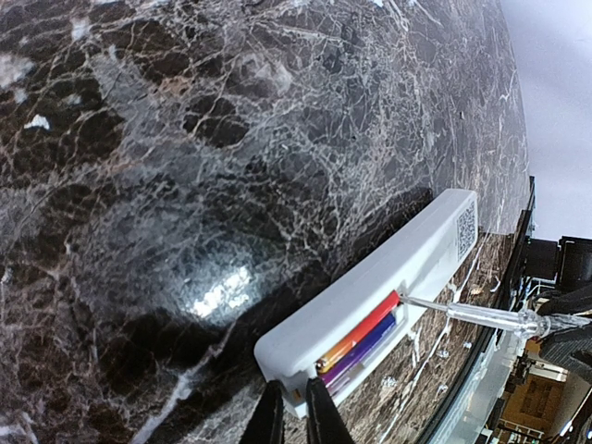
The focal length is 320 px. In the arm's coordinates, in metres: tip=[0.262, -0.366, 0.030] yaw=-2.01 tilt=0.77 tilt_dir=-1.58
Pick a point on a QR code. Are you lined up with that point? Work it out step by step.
QR code: pixel (465, 224)
Where the gripper would land if lowered straight down: (295, 391)
Gap right in the image ≈ 0.114 m
Gap up in the image ≈ 0.044 m
Image right, in the arm's axes = (cos(yaw), sin(yaw)) = (cos(-2.01), sin(-2.01)) = (-0.425, -0.905)
Image up, in the arm's axes = (-sin(yaw), cos(yaw)) = (0.905, -0.425)
Move = gap right × image right + gap up × image up = 0.114 × (-0.425, -0.905) + 0.044 × (0.905, -0.425) = (-0.009, -0.122) m
Target = tip + move = (0.262, -0.366) + (-0.009, -0.122) = (0.253, -0.488) m
Distance to move = √((-0.009)² + (-0.122)²) = 0.122 m
Lined up (within 0.02 m)? 0.122 ≥ 0.02, so no
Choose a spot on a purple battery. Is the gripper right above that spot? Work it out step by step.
Purple battery: pixel (383, 327)
Where the gripper would land if lowered straight down: (295, 391)
Gap right in the image ≈ 0.041 m
Gap up in the image ≈ 0.011 m
Image right, in the arm's axes = (cos(yaw), sin(yaw)) = (cos(-2.01), sin(-2.01)) = (-0.425, -0.905)
Image up, in the arm's axes = (-sin(yaw), cos(yaw)) = (0.905, -0.425)
Move = gap right × image right + gap up × image up = 0.041 × (-0.425, -0.905) + 0.011 × (0.905, -0.425) = (-0.007, -0.042) m
Target = tip + move = (0.262, -0.366) + (-0.007, -0.042) = (0.255, -0.408) m
Distance to move = √((-0.007)² + (-0.042)²) = 0.043 m
Lined up (within 0.02 m)? 0.043 ≥ 0.02, so no
